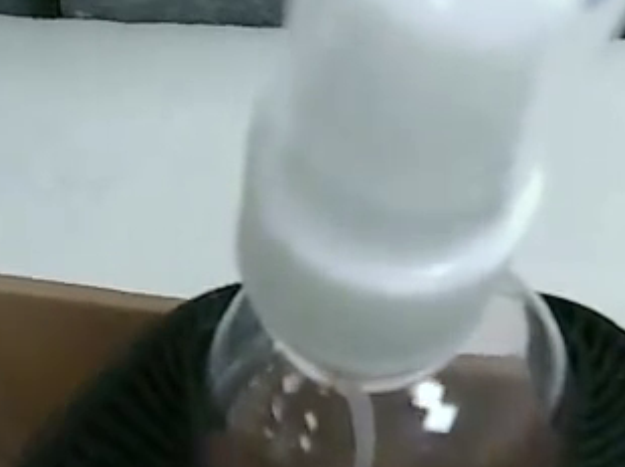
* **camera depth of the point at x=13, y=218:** 27 centimeters
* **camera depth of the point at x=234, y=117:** 30 centimeters
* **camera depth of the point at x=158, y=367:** 11 centimeters
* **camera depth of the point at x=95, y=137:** 29 centimeters
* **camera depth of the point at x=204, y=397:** 11 centimeters
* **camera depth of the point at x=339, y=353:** 10 centimeters
